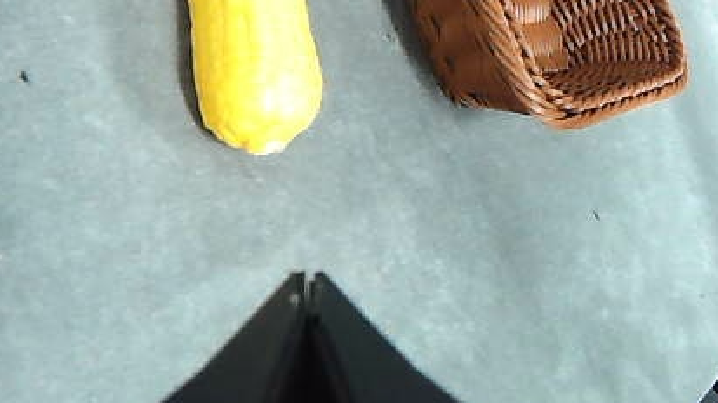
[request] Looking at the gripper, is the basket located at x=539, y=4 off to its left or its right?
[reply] Compared with the jaws, the basket located at x=539, y=4 is off to the right.
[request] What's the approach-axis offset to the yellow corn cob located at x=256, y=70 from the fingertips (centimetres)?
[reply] Measured along the approach axis, the fingertips are short of the yellow corn cob located at x=256, y=70 by 15.0cm.
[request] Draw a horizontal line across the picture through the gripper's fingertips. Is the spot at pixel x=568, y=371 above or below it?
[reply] The spot at pixel x=568, y=371 appears below the gripper's fingertips in the picture.
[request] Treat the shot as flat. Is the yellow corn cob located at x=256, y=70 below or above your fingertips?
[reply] The yellow corn cob located at x=256, y=70 appears above the fingertips in the shot.
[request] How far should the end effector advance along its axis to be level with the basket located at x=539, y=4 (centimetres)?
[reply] The along-axis distance from the fingertips to the basket located at x=539, y=4 works out to 37.2cm.
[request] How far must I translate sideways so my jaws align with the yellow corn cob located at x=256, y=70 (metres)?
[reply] In the left-right direction, the yellow corn cob located at x=256, y=70 is displaced from the claw by 0.017m to the left.
